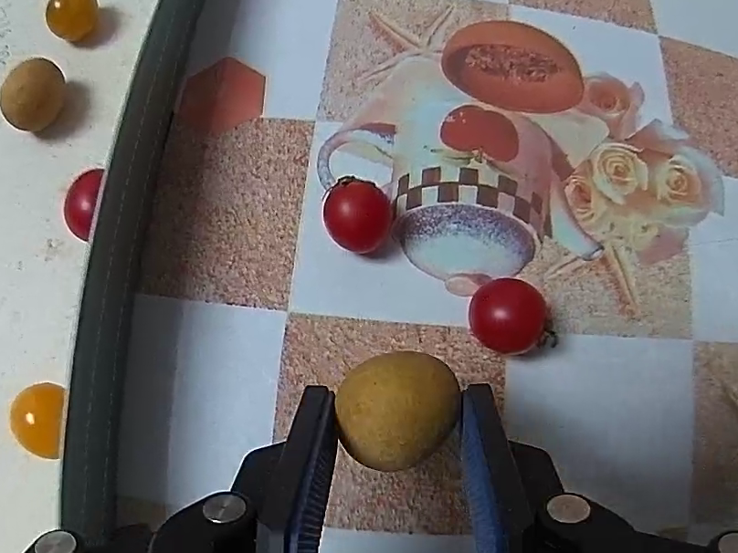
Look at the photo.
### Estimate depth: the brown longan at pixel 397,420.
That's 10.6 cm.

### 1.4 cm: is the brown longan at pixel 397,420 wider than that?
yes

